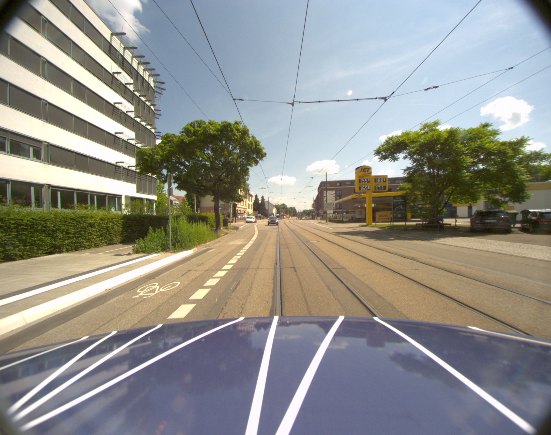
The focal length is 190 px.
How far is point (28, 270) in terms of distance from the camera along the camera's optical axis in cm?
610

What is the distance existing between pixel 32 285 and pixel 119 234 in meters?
6.85

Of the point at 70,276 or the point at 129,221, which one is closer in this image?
the point at 70,276

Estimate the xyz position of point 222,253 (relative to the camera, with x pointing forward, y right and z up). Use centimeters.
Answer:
(915, -256, -158)

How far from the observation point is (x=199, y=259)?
7959mm

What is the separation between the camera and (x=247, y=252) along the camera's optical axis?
889 cm

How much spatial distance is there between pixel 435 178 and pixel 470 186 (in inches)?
155

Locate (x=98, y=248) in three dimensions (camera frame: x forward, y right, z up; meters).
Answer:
(9.90, -9.14, -1.46)

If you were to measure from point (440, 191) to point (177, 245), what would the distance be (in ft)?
65.6

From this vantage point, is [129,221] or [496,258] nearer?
[496,258]

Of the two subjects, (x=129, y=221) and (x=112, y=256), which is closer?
(x=112, y=256)

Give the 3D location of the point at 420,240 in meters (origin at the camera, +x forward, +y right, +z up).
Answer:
(11.93, 8.85, -1.26)

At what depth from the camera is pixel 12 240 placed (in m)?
6.49

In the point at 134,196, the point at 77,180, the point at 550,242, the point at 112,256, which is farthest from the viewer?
the point at 134,196

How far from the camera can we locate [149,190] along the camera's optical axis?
2539 centimetres

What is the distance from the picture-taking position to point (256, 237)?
50.3 feet

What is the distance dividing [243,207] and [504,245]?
67.5m

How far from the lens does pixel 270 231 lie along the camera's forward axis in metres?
21.1

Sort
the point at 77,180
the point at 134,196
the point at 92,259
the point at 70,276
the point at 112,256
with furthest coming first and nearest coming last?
1. the point at 134,196
2. the point at 77,180
3. the point at 112,256
4. the point at 92,259
5. the point at 70,276

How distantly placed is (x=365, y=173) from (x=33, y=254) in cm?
2854

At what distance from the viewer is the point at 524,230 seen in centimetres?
1431

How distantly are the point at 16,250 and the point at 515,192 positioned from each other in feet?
92.6

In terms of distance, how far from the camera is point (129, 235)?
1174 cm
